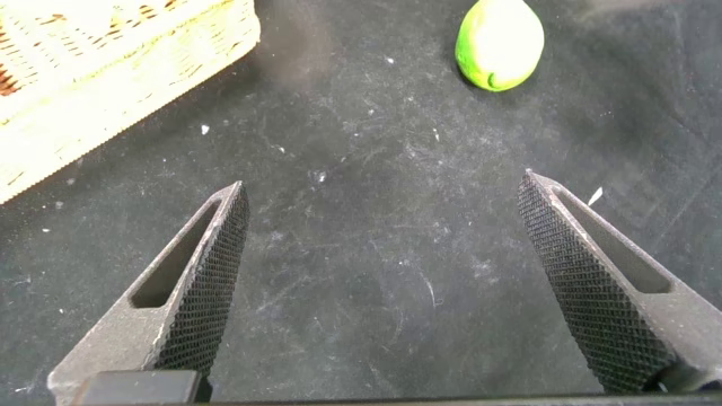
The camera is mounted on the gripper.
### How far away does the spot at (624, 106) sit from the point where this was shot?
I'd estimate 34.1 centimetres.

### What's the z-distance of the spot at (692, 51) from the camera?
37.6 centimetres or so.

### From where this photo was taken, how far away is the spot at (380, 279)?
Approximately 25.7 centimetres.

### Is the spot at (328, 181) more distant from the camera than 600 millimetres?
no

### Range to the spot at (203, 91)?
I'd say 26.9 centimetres.

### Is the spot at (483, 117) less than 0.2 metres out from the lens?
no

